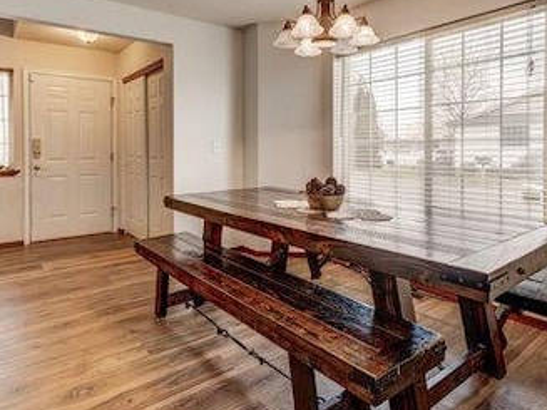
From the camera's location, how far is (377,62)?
11.5ft

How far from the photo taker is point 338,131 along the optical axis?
4.00 meters

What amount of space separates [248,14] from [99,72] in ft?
8.42

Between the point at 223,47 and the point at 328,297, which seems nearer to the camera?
the point at 328,297

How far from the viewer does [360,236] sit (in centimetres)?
165

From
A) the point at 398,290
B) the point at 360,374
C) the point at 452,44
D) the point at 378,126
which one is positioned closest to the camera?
the point at 360,374

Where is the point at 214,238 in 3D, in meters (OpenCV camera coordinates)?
(-0.42, 0.21, 2.98)

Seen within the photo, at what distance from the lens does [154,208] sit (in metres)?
4.62

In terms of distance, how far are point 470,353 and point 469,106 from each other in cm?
169

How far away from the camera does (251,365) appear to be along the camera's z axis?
2.27 meters

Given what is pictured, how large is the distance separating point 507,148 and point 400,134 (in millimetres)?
894

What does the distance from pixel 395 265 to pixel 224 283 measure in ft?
3.17

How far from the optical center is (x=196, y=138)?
407 cm

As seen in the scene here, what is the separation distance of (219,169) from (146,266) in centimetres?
119

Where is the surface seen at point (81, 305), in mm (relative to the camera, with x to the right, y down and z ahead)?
(-1385, 692, 3087)

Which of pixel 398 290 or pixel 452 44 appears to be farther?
pixel 452 44

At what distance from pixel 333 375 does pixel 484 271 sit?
0.59 m

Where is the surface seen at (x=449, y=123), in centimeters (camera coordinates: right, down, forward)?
(133, -64, 296)

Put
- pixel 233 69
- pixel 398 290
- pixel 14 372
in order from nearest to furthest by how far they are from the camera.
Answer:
pixel 398 290
pixel 14 372
pixel 233 69

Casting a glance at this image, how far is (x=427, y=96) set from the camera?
3.10 meters

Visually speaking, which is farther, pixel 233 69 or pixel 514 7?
pixel 233 69

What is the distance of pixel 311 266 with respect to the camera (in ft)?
11.7

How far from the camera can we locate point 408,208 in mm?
2358
